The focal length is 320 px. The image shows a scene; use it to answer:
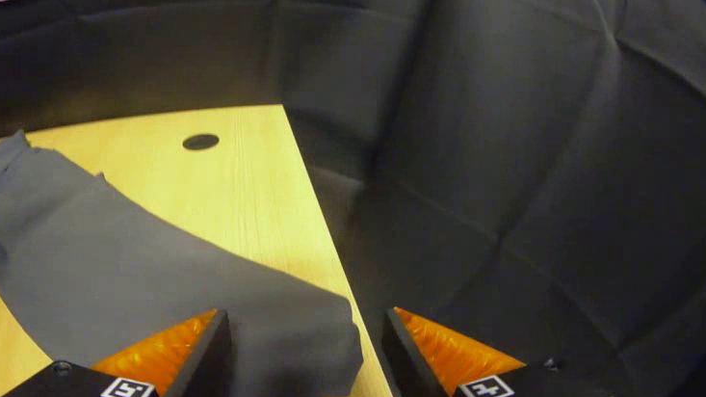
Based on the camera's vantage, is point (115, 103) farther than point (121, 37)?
Yes

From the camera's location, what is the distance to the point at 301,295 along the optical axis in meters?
0.196

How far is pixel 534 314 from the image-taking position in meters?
0.420

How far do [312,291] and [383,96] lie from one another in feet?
1.401

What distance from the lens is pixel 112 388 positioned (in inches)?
1.99

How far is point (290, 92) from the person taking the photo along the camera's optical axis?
517 millimetres

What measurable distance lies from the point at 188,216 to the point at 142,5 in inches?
14.65

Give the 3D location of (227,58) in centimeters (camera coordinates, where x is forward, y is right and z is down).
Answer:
(42.4, -19.6, -26.1)

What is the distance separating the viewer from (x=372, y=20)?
1.411 feet

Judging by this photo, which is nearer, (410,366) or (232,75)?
(410,366)

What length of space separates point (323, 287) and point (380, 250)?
0.362m

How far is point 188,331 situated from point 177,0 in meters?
0.474

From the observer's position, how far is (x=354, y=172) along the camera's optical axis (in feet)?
1.986

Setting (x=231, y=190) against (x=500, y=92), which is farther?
(x=500, y=92)

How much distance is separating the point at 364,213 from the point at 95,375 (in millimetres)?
552

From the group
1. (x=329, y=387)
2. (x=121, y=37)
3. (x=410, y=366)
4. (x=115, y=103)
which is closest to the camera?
(x=410, y=366)

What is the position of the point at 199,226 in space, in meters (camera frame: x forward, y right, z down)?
(0.249, -0.135, 0.030)

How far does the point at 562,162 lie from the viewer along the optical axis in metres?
0.346

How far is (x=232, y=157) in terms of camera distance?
1.155ft

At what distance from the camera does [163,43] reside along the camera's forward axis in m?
0.354

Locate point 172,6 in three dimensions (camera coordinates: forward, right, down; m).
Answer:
(0.309, -0.250, -0.322)

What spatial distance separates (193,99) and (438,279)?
55.4cm

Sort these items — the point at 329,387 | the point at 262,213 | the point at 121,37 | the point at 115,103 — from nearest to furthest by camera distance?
the point at 329,387
the point at 262,213
the point at 121,37
the point at 115,103
